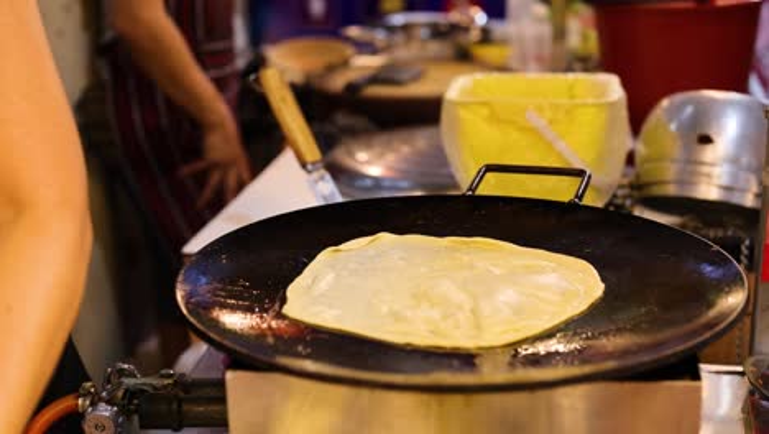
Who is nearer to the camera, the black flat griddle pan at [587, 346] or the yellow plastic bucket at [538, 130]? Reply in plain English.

Depth-wise, of the black flat griddle pan at [587, 346] and the yellow plastic bucket at [538, 130], the nearer is the black flat griddle pan.

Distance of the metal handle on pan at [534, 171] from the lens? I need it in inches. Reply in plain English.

From where the picture was taken, the metal handle on pan at [534, 171] is about 55.7 inches away.

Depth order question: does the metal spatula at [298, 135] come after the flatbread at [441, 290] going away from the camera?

Yes

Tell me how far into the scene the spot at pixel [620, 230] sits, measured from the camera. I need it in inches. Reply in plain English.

The depth of the spot at pixel [620, 230] is 50.5 inches.

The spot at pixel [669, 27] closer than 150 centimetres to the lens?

No

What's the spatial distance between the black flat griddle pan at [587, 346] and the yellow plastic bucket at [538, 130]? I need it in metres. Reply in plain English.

Measured point to point, the black flat griddle pan at [587, 346] and the yellow plastic bucket at [538, 130] are 0.489 metres apart.

